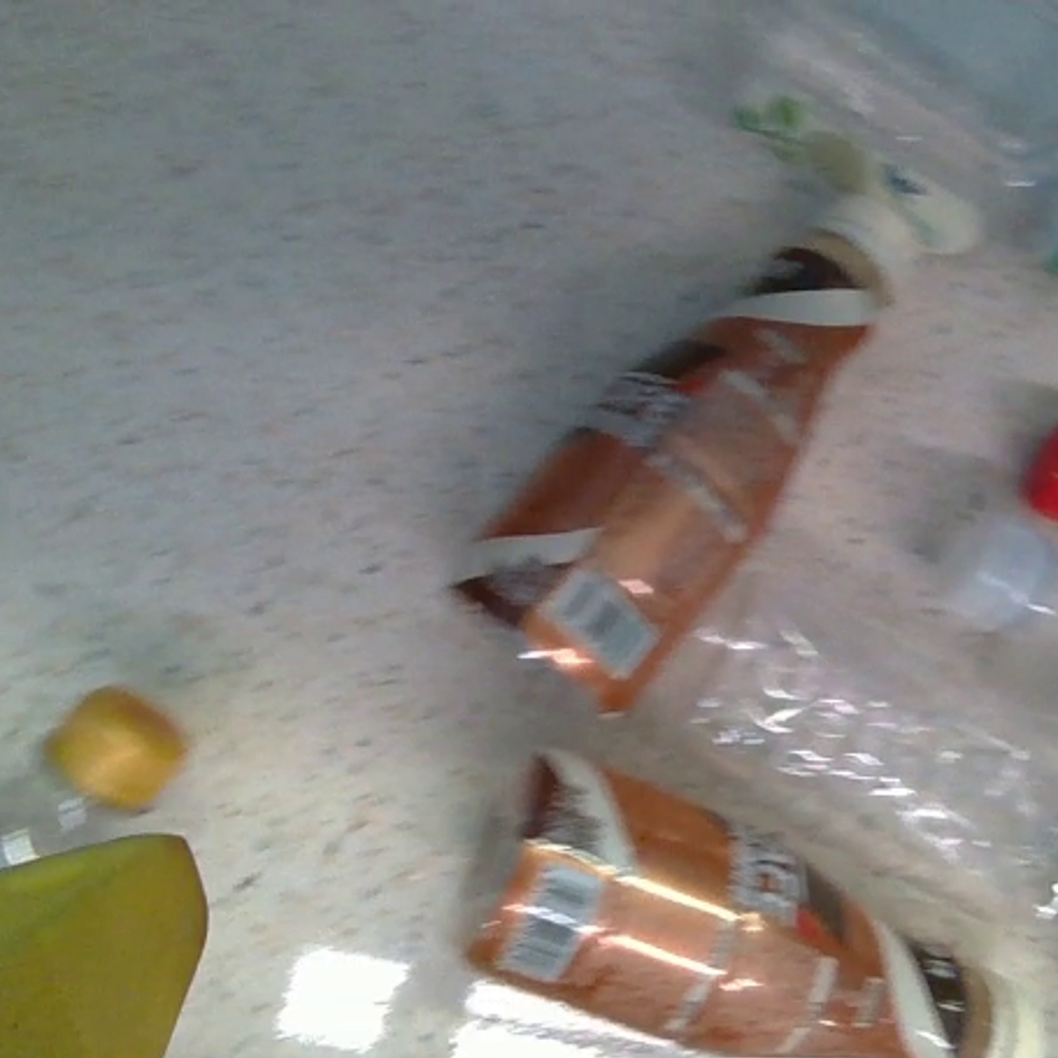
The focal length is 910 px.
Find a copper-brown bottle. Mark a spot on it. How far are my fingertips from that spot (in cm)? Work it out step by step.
Where the fingertips would meet: at (647, 889), depth ≈ 9.3 cm
Copper-brown bottle: at (647, 912), depth ≈ 21.0 cm
Forward = object depth − fingertip depth = 21.0 − 9.3 = 11.7 cm
Right of the fingertips ≈ 0.2 cm
Down from the fingertips ≈ 4.8 cm
Total distance = √(forward² + right² + down²) = √(11.7² + 0.2² + 4.8²) = 12.6 cm
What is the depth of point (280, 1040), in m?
0.259
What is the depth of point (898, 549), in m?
0.279
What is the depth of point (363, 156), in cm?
27.4
